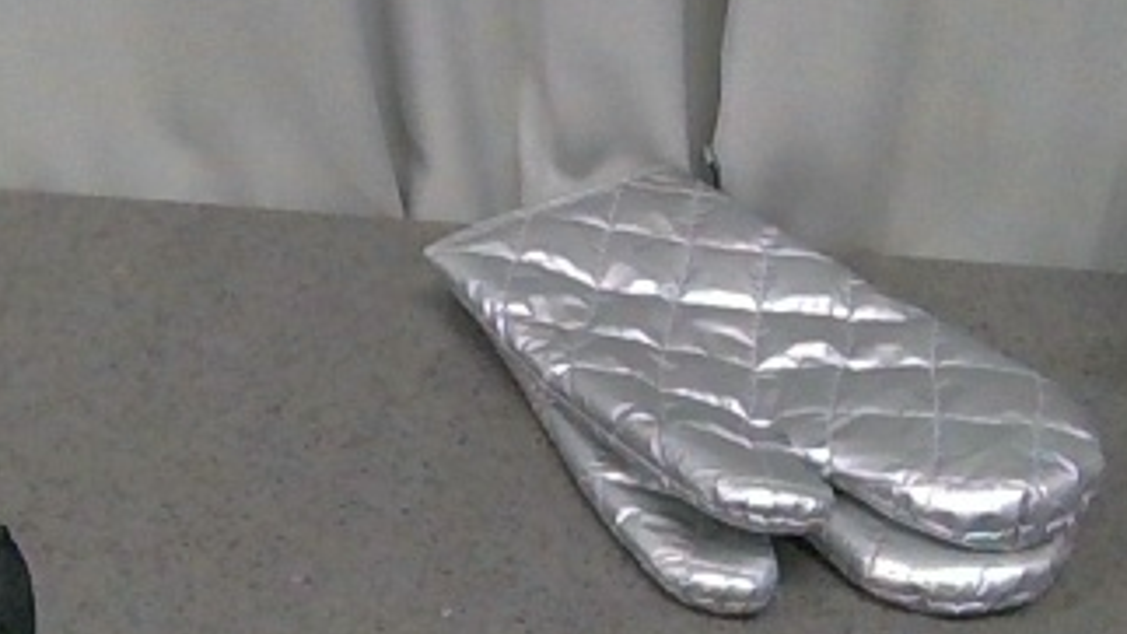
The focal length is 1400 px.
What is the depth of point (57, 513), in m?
0.52
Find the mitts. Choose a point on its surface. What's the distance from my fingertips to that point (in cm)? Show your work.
Where the fingertips would meet: at (609, 555), depth ~ 10.2 cm
Mitts: at (771, 390), depth ~ 54.8 cm
Forward = object depth - fingertip depth = 54.8 - 10.2 = 44.6 cm
Right of the fingertips ~ 10.9 cm
Down from the fingertips ~ 1.6 cm
Distance = sqrt(forward**2 + right**2 + down**2) = sqrt(44.6**2 + 10.9**2 + 1.6**2) = 45.9 cm
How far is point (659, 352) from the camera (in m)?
0.56
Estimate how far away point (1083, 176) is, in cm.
65.8
